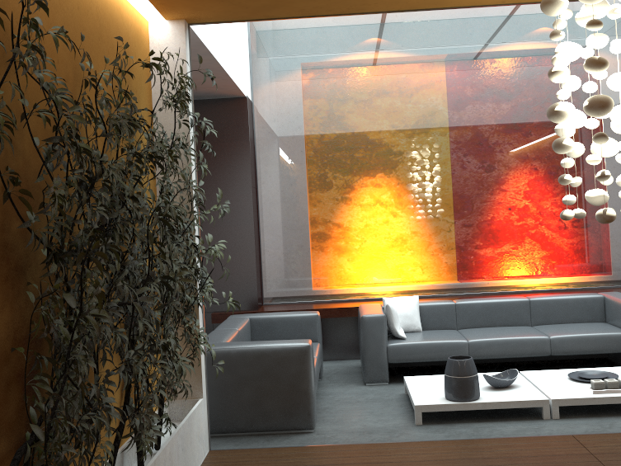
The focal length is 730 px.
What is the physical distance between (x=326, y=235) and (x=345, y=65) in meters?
2.02

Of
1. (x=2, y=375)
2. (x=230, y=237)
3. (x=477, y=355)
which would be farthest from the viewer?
(x=230, y=237)

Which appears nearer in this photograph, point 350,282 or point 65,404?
point 65,404

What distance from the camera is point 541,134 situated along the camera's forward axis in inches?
335

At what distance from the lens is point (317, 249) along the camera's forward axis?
28.4 ft

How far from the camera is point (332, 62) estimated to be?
8.60 meters

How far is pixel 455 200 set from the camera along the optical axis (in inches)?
337

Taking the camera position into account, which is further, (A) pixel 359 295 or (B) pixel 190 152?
(A) pixel 359 295

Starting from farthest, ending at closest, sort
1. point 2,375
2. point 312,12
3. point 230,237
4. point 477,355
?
point 230,237
point 477,355
point 312,12
point 2,375

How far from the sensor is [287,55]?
8.62 meters

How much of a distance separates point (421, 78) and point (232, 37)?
2.43m

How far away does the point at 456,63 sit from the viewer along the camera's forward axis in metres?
8.53

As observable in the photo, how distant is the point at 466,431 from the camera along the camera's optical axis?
529cm

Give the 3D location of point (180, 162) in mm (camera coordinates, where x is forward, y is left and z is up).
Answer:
(5007, 893, 481)

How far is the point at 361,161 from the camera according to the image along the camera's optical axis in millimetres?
8609

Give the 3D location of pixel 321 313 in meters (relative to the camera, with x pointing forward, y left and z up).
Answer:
(8.09, -0.12, -0.89)

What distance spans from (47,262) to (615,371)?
200 inches

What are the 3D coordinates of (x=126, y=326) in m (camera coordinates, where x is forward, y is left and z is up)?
(3.08, 0.77, -0.39)

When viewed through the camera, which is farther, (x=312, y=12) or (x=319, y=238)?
(x=319, y=238)

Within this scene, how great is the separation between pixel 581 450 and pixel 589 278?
4.19 m

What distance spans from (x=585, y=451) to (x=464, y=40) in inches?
209

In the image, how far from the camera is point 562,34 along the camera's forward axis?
3934 mm

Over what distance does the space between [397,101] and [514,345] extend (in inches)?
129
